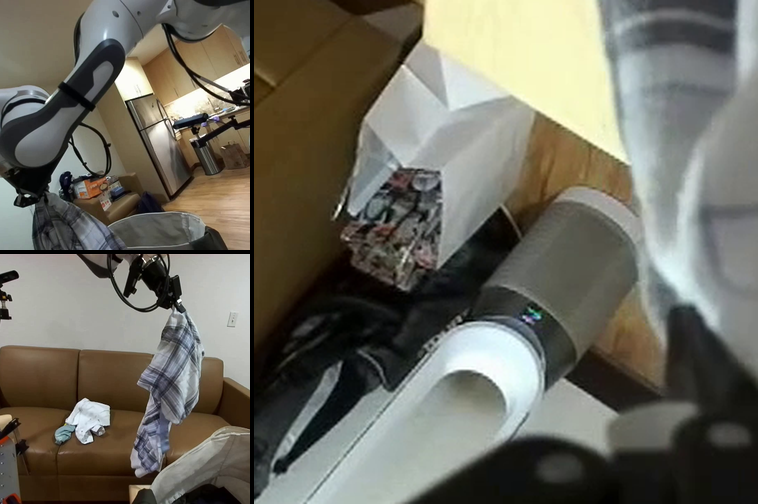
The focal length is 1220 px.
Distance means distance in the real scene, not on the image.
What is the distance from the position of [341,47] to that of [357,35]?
4.2 centimetres

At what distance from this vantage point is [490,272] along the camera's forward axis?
2.378 metres

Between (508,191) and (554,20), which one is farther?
(508,191)

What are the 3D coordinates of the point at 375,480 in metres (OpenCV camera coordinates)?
(-0.227, 0.399, 2.121)

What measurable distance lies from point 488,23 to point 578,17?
131 mm

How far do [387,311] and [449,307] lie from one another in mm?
119

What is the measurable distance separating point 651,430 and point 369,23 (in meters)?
2.070

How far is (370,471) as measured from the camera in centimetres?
207.6

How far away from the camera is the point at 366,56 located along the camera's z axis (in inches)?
82.81

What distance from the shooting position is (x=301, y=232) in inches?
85.60

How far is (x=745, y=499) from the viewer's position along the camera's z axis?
116 millimetres

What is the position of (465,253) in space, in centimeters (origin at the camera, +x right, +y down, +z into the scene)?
(-7.9, 0.2, 238.2)

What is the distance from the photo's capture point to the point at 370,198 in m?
2.226

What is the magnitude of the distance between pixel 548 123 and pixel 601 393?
2.333 ft

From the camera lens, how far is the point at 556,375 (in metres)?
2.165

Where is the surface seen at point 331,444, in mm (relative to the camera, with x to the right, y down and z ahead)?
(-342, 379, 2379)

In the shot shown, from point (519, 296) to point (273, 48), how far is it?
59.6 centimetres

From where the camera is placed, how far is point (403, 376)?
237.1 cm

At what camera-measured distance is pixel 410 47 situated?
2170 millimetres
